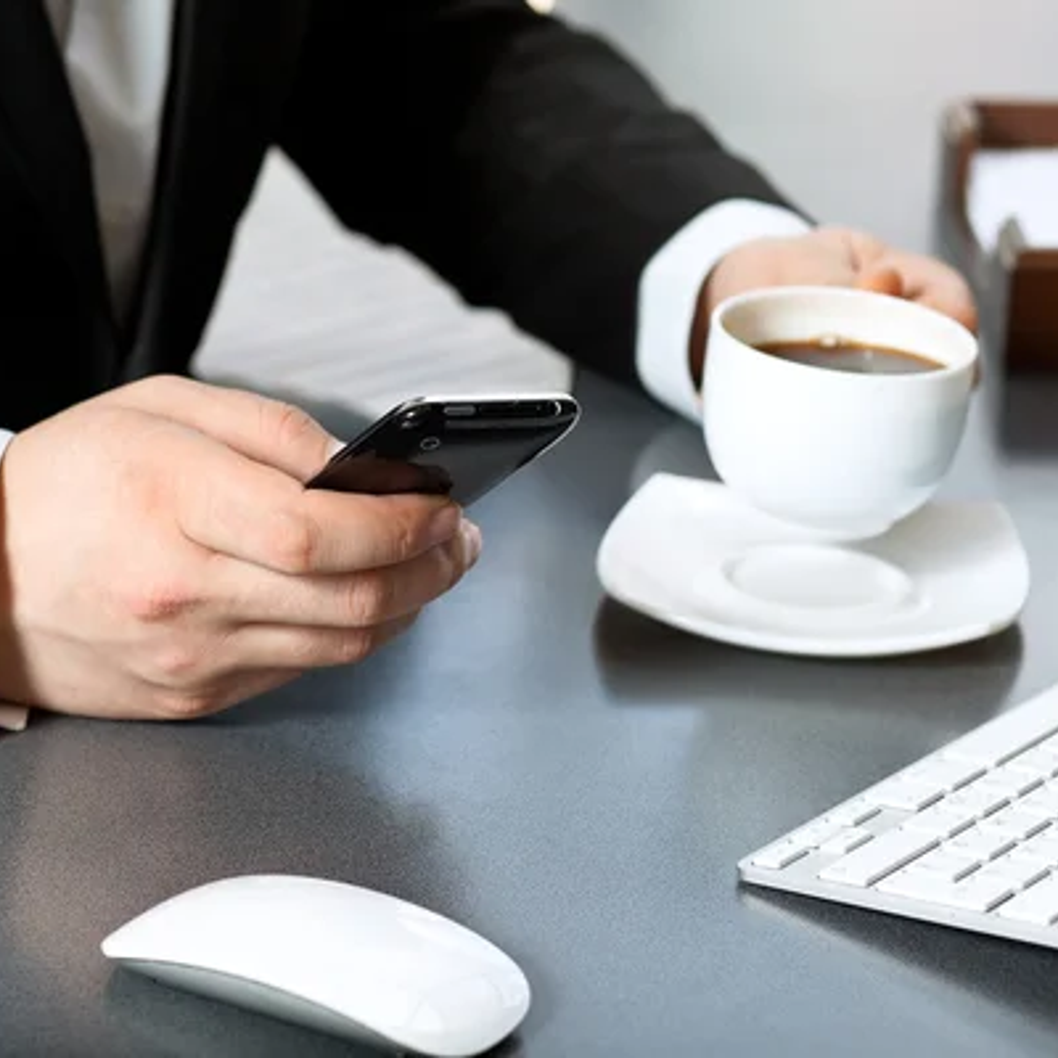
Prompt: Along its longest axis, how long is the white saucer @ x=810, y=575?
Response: Approximately 13.8 cm.

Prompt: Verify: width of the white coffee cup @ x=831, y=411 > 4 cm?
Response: Yes.

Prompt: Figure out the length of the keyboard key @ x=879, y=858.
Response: Approximately 3.1 cm.

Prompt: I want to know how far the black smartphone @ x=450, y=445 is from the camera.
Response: Approximately 98.6 cm.

